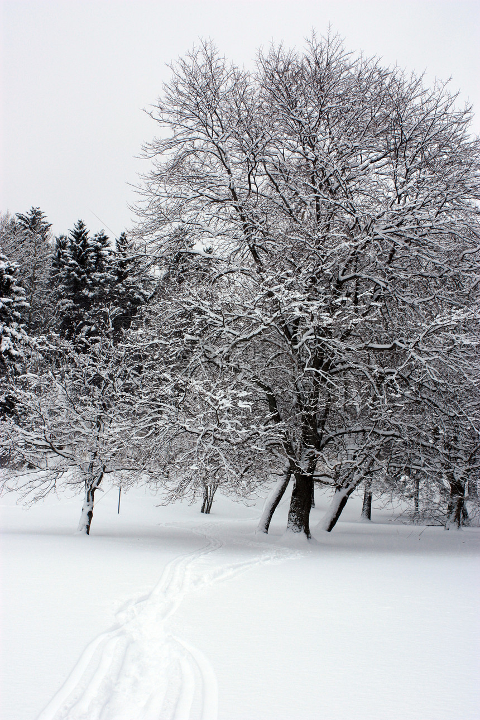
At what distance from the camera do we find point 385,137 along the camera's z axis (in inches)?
466

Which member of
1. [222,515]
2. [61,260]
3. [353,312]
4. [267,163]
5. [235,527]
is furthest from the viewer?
[61,260]

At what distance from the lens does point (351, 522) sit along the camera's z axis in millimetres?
25500

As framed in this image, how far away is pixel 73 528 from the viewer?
1648 centimetres

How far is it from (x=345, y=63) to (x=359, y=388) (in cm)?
800

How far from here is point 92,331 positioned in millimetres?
31344

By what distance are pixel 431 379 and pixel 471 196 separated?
432 cm

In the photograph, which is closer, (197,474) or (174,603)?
(174,603)

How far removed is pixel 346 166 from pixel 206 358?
17.5ft

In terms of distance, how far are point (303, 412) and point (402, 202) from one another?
5245mm

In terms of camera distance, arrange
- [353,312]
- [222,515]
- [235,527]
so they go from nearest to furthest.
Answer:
1. [353,312]
2. [235,527]
3. [222,515]

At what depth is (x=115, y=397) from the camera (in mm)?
14297

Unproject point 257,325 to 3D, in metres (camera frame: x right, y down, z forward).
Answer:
(0.39, -0.77, 11.30)

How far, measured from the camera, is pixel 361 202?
12.0m

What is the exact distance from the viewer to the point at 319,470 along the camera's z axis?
1520 centimetres

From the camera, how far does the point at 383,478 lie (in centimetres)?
1330

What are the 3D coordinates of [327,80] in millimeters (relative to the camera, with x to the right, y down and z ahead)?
(2005, -6373, 11648)

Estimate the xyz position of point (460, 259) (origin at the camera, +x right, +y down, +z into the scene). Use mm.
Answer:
(5009, -2279, 11617)

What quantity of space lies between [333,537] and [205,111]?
494 inches

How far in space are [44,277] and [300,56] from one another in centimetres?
2984

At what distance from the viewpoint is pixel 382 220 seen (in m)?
10.9

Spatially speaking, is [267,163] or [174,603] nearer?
[174,603]

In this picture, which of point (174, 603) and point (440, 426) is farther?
point (440, 426)
